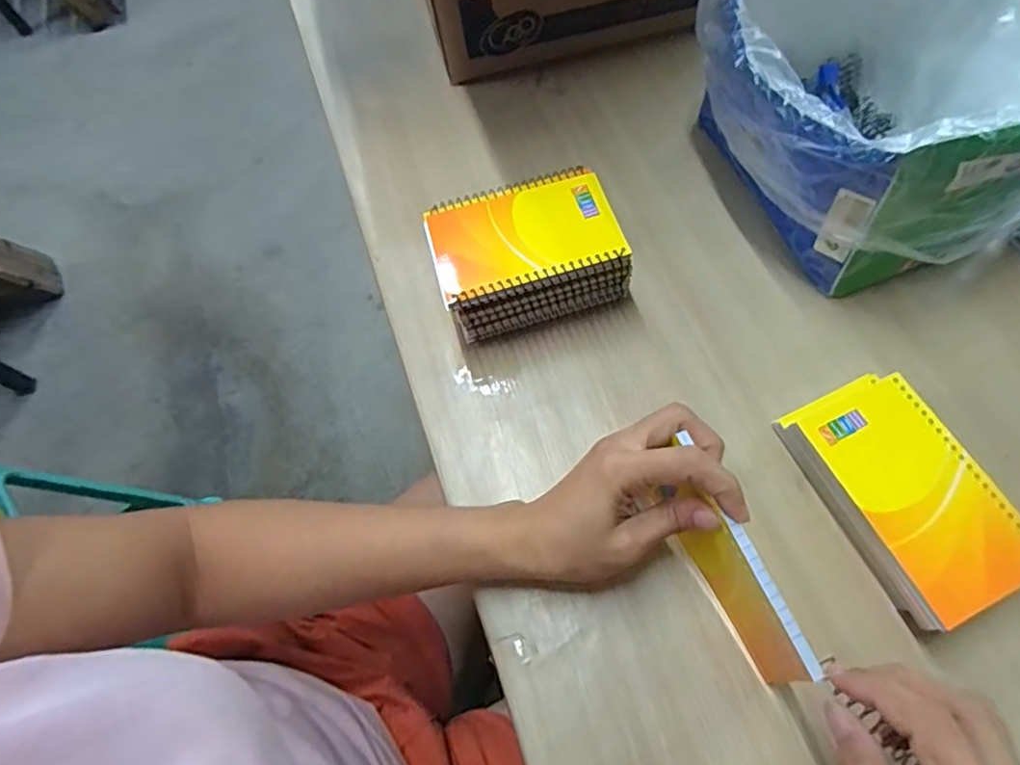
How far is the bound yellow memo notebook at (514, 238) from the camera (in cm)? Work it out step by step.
Endpoints: (432, 260), (612, 209)
Actual span ≈ 13.4 cm
Span in pixels = √((612 − 432)² + (260 − 209)²) = 187 px
Focal length ≈ 600 px
Depth = focal length × actual span ÷ span in pixels = 600 × 13.4 ÷ 187 = 43.0 cm
